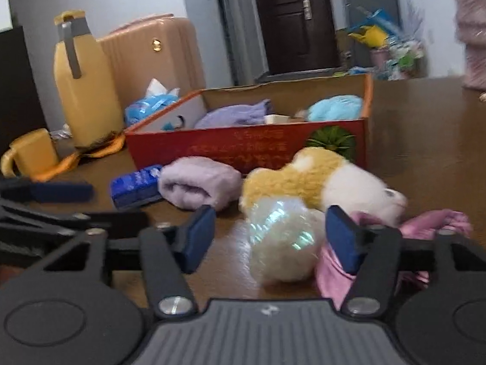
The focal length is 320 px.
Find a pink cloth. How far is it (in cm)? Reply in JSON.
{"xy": [333, 283], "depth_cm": 17.3}
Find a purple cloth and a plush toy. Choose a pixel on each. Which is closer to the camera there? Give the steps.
Purple cloth: pixel (233, 115), depth ~ 52.7 cm
Plush toy: pixel (319, 176), depth ~ 26.2 cm
Comparison: 26.2 < 52.7
Answer: plush toy
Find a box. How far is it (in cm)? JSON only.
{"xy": [247, 149], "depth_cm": 35.8}
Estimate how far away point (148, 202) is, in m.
0.36
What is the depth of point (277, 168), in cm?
35.6
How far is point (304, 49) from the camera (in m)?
4.72
